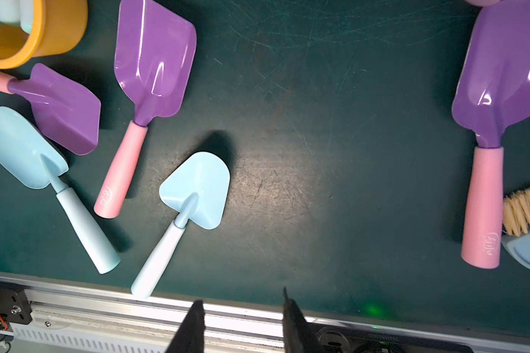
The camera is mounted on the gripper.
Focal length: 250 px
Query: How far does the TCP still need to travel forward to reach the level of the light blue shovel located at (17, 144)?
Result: 19.9 centimeters from the fingertips.
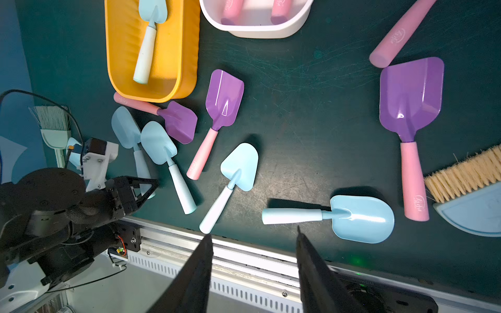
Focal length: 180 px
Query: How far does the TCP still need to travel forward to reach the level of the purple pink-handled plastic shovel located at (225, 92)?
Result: 26.0 centimeters from the fingertips.
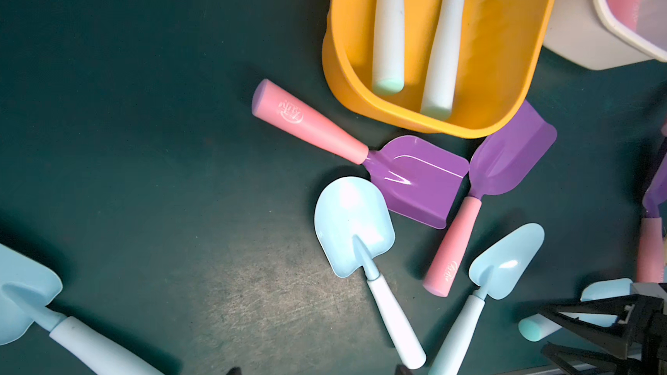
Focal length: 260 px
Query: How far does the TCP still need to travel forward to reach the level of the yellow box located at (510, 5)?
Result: 20.5 centimeters from the fingertips.
